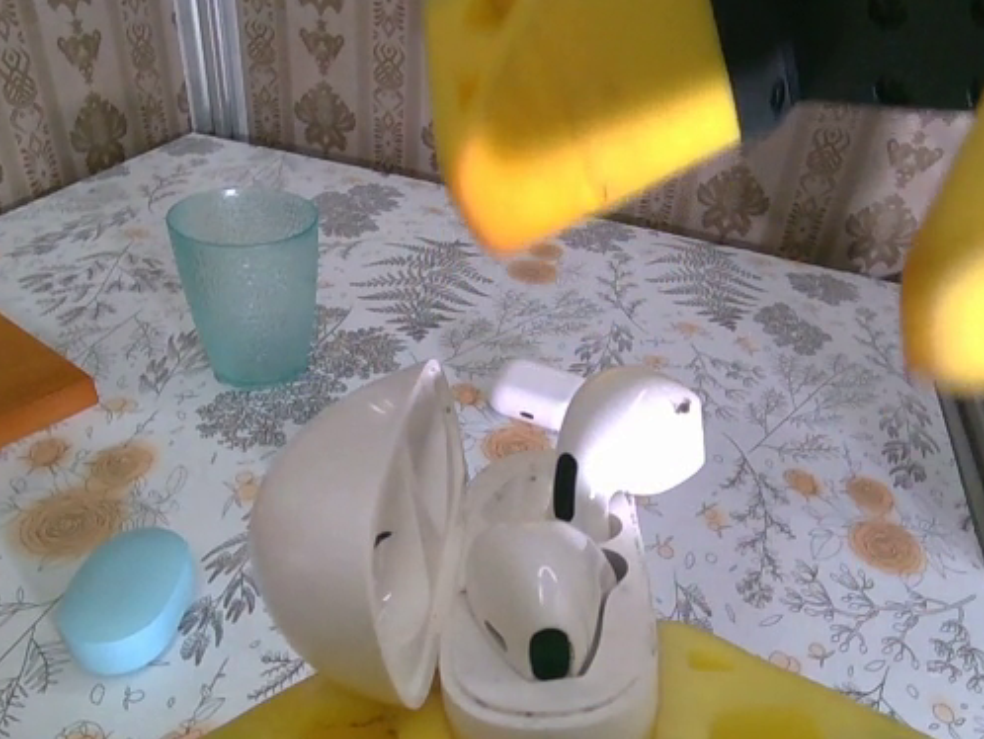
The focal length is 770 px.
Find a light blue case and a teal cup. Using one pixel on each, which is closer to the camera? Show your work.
Light blue case: pixel (129, 595), depth ≈ 29.4 cm
Teal cup: pixel (251, 346), depth ≈ 42.3 cm
Depths: 29.4 < 42.3
Closer: light blue case
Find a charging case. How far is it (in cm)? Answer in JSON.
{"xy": [370, 514], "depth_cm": 6.3}
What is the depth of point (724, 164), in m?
0.715
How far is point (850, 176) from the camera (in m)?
0.691
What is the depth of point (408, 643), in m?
0.066
